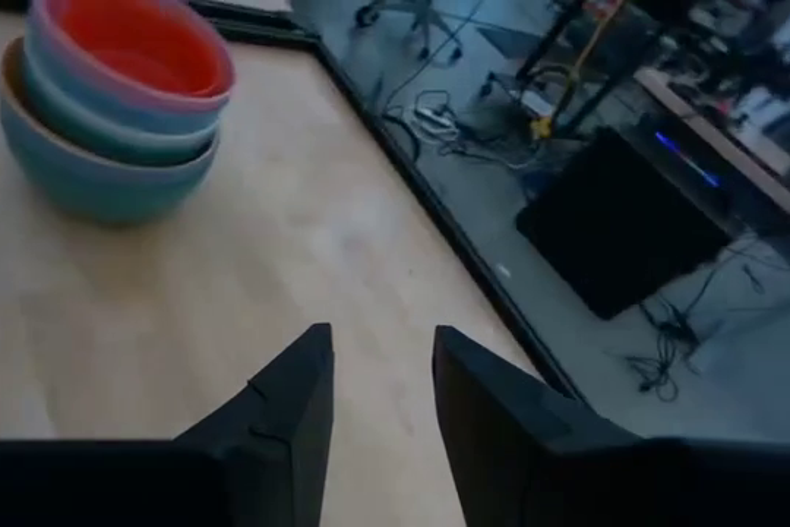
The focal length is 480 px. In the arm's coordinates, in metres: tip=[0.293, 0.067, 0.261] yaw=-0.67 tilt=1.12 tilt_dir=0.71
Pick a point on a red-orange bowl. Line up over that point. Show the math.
Red-orange bowl: pixel (141, 41)
Going straight down, the gripper lands: below the image
Error right in the image ≈ -0.133 m
Error up in the image ≈ 0.354 m
Image right, in the arm's axes = (cos(yaw), sin(yaw)) = (cos(-0.67), sin(-0.67)) = (0.784, -0.621)
Image up, in the arm's axes = (-sin(yaw), cos(yaw)) = (0.621, 0.784)
Move = error right · image right + error up · image up = -0.133 · (0.784, -0.621) + 0.354 · (0.621, 0.784) = (0.116, 0.360) m
Goal = tip + move = (0.293, 0.067) + (0.116, 0.360) = (0.409, 0.427) m
Distance to move = √(0.116² + 0.360²) = 0.378 m
Lined up before the move (within 0.02 m)? 0.378 ≥ 0.02, so no
